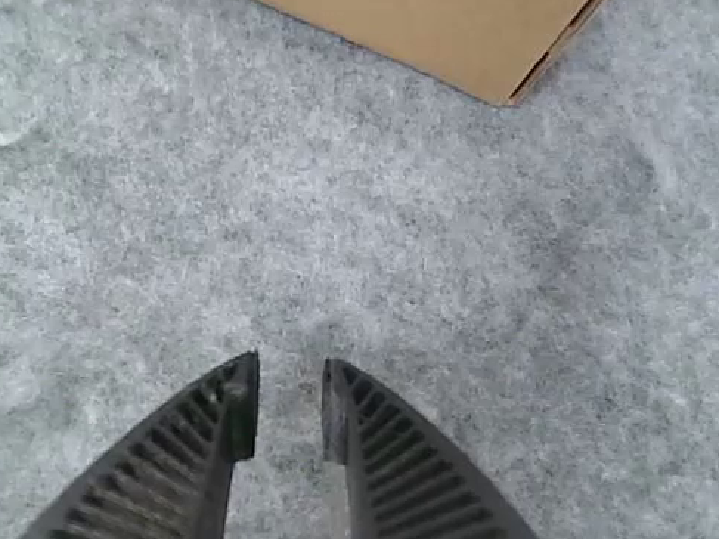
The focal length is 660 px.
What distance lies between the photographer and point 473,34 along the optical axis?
0.536 ft

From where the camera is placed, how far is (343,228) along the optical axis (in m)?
0.17

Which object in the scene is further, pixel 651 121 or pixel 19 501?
pixel 651 121

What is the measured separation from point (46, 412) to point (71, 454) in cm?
1.1

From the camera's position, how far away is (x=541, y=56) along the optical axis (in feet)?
0.54

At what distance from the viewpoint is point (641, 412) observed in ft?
0.54

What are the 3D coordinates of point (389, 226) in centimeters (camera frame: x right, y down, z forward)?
(0.7, -1.1, 16.8)

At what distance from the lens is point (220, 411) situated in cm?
11.2

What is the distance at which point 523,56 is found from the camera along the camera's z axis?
0.17 m

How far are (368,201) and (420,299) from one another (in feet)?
0.09

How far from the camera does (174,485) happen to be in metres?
0.09

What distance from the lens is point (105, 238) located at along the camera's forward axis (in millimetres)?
155

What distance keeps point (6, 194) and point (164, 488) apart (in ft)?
0.32

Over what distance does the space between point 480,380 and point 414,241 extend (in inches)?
1.48

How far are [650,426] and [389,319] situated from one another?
6.9 centimetres

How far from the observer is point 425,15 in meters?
0.16

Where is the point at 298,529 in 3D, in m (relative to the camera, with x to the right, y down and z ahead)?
(-0.013, 0.057, 0.145)

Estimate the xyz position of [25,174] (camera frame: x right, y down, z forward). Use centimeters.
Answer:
(-7.9, -2.2, 15.6)

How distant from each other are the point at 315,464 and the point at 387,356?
0.098ft
